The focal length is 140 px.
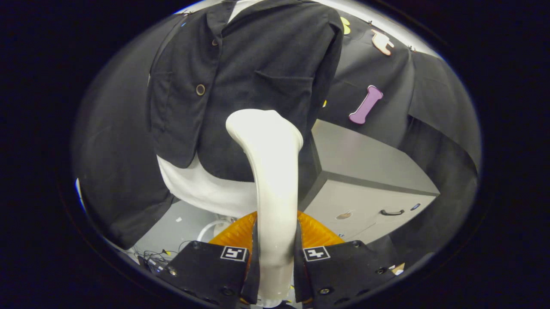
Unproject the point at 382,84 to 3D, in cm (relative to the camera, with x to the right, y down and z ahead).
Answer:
(60.4, -50.8, 52.6)

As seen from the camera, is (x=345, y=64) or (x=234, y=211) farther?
(x=345, y=64)

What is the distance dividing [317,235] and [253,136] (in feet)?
0.364

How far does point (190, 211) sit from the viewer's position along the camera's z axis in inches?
41.60

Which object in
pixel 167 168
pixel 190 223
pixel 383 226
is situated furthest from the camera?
pixel 190 223

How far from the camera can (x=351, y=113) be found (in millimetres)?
680

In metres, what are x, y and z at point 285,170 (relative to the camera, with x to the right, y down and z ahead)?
(0.006, 0.010, 0.120)

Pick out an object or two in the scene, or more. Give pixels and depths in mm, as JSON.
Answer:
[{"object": "dark drawer handle", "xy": [391, 212], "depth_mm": 272}, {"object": "white undershirt", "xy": [202, 189], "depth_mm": 303}, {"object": "grey cabinet", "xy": [365, 180], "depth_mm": 204}, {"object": "white hose", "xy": [202, 233], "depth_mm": 867}, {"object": "round button", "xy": [200, 89], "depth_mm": 191}, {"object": "white garment steamer", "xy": [270, 180], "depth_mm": 116}]

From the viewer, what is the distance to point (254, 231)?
10.1 centimetres

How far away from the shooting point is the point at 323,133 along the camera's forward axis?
0.339 metres

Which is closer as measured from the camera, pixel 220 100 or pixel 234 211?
pixel 220 100

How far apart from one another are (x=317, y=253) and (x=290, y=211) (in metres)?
0.053

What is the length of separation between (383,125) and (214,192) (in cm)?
96.9

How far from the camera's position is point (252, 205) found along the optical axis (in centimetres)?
32.5

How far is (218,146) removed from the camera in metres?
0.251

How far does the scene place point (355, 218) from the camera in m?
0.278

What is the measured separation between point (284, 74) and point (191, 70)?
0.177 m

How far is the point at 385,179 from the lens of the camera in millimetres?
225
